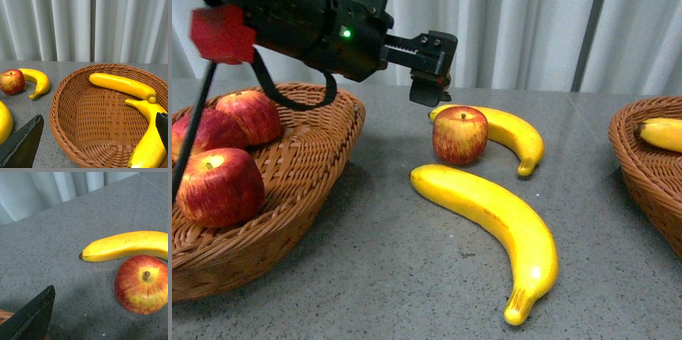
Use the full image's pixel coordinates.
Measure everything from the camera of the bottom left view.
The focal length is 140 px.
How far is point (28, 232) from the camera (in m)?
0.292
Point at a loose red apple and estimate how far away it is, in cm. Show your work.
Pixel: (142, 283)
Opposite edges: (136, 313), (150, 256)
Size in pixels = sqrt((150 - 136)^2 + (313 - 256)^2) = 59 px
Actual size: about 6.9 cm
Depth = focal length * actual size / size in pixels = 140 * 6.9 / 59 = 16.4 cm
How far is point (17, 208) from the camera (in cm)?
30.3
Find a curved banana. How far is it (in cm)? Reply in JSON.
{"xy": [143, 247], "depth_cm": 21.4}
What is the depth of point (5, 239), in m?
0.285
